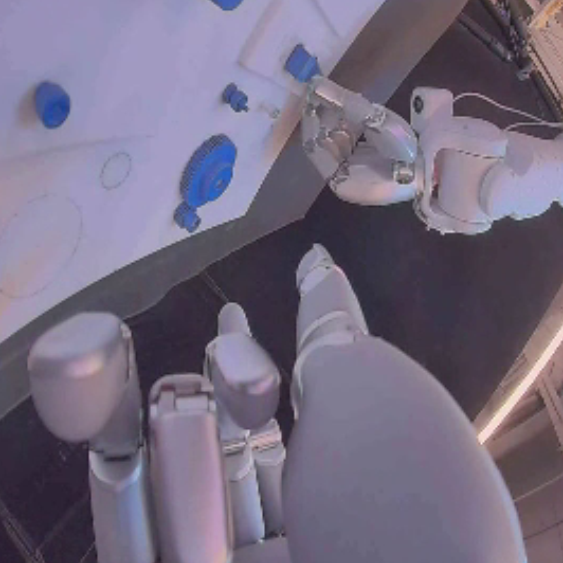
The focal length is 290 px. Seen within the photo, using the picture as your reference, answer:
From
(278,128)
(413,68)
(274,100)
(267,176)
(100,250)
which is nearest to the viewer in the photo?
(100,250)

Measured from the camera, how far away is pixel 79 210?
164mm

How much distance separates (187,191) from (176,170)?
0.018 metres

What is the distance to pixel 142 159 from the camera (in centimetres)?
19.1

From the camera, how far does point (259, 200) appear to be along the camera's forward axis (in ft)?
1.543

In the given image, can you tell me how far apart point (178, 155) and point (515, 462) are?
3155 millimetres

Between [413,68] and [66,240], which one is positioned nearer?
[66,240]

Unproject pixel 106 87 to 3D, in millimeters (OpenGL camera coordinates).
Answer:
(-90, 84, -126)

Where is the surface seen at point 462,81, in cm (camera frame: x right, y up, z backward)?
(42.6, 42.9, -58.0)

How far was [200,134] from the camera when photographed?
8.99 inches

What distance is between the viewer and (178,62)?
15.8 centimetres

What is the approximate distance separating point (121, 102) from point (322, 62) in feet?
0.757

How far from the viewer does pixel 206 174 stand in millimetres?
248

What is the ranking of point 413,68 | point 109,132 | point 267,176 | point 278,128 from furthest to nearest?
point 413,68
point 267,176
point 278,128
point 109,132

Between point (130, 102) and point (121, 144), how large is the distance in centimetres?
2.6

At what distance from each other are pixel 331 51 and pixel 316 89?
0.046m

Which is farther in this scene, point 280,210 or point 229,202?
point 280,210

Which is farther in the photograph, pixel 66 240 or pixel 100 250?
pixel 100 250

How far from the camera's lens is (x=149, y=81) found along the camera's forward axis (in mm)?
148

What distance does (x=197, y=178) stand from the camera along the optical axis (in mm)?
244

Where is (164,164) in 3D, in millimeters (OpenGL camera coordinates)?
(-92, 77, -215)

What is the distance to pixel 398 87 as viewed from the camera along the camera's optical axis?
64.7 centimetres

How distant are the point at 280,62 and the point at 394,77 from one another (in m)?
0.461
